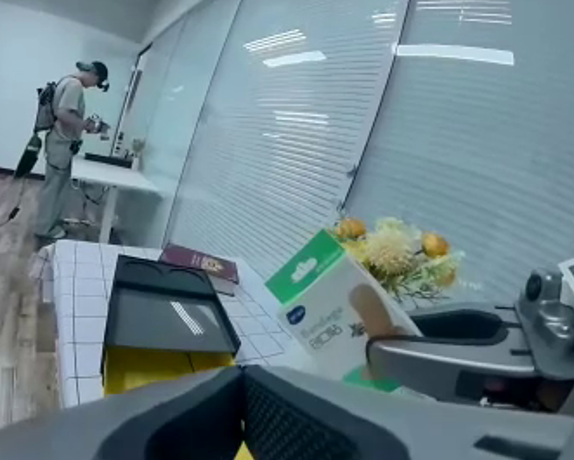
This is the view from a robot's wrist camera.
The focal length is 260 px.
Would point <290, 39> be farther from the viewpoint than point <469, 120>? -> Yes.
What's the distance from my viewpoint to point <425, 151>? In inches, please. -> Point <425, 151> sits about 24.9 inches away.
Of point <368, 148> and point <125, 72>, which has the smaller depth? -> The nearer one is point <368, 148>.
